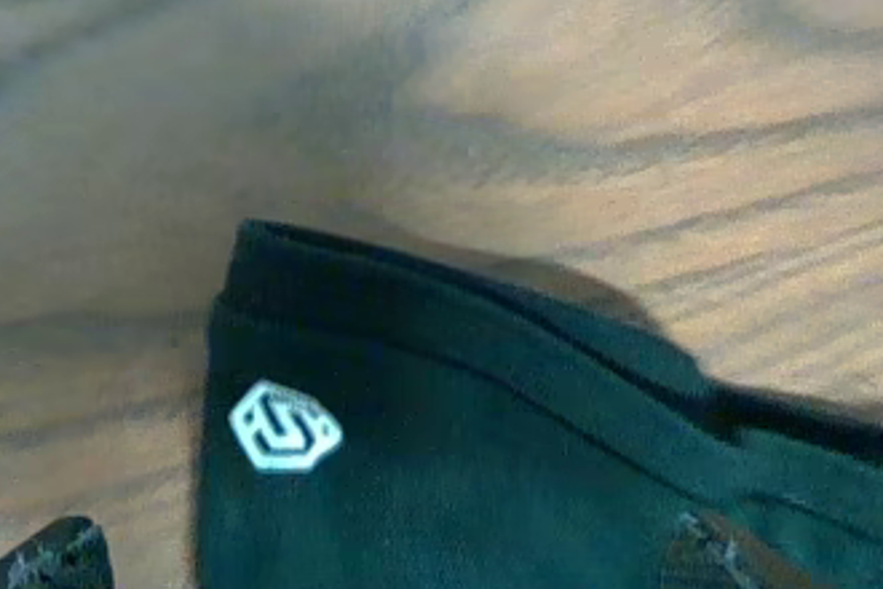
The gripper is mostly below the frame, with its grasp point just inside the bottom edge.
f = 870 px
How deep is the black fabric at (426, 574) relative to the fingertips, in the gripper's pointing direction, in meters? 0.046 m
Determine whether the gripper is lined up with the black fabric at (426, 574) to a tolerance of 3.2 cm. no
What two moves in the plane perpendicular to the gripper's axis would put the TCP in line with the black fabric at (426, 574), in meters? 0.008 m to the right, 0.051 m down
